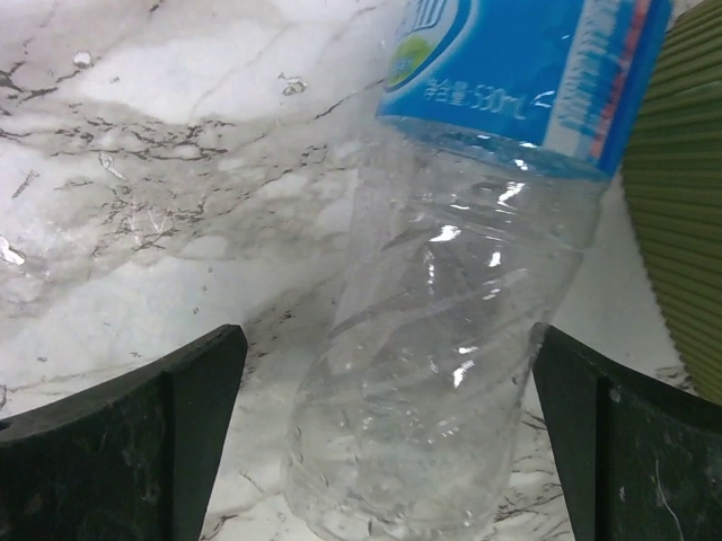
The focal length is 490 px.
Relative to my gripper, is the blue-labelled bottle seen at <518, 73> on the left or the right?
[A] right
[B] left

A

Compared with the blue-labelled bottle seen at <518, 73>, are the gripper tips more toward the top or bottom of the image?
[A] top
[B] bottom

B

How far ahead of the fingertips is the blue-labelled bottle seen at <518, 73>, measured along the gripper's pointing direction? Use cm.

0.8 cm

